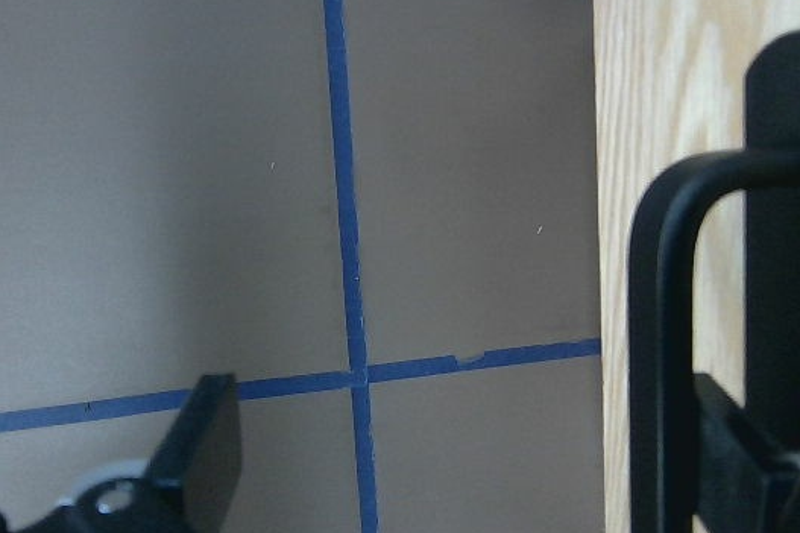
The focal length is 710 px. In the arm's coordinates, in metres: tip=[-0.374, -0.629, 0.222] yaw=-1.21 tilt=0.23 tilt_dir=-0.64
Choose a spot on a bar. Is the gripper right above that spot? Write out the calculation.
Bar: pixel (659, 374)
Where the gripper would land: (349, 261)
Gap right in the image ≈ 0.033 m
Gap up in the image ≈ 0.011 m (measured parallel to the ground, though from here the point appears below the landing spot)
Image right, in the arm's axes = (cos(yaw), sin(yaw)) = (cos(-1.21), sin(-1.21)) = (0.353, -0.936)
Image up, in the arm's axes = (-sin(yaw), cos(yaw)) = (0.936, 0.353)
Move = gap right · image right + gap up · image up = 0.033 · (0.353, -0.936) + 0.011 · (0.936, 0.353) = (0.022, -0.027) m
Goal = tip + move = (-0.374, -0.629) + (0.022, -0.027) = (-0.352, -0.656) m
Distance to move = √(0.022² + (-0.027)²) = 0.035 m
Lined up (within 0.02 m)? 0.035 ≥ 0.02, so no
